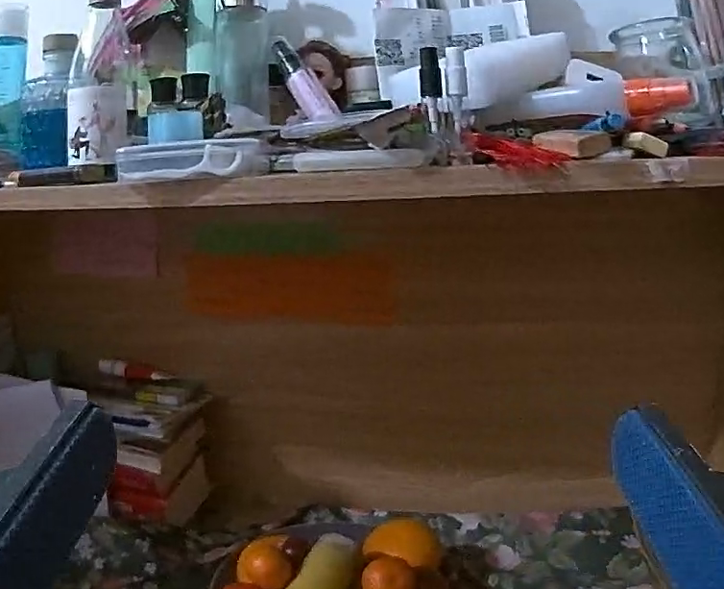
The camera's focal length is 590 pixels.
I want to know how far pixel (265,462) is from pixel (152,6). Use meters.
I get 0.461 m.
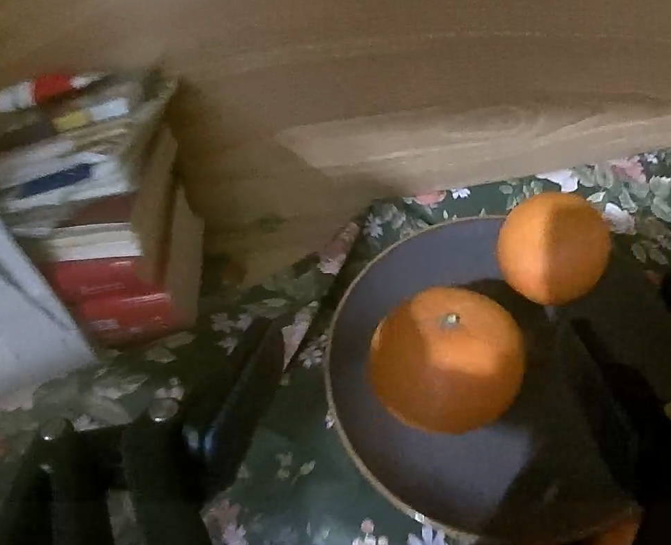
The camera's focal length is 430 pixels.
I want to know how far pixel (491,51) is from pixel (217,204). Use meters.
I get 0.217 m.
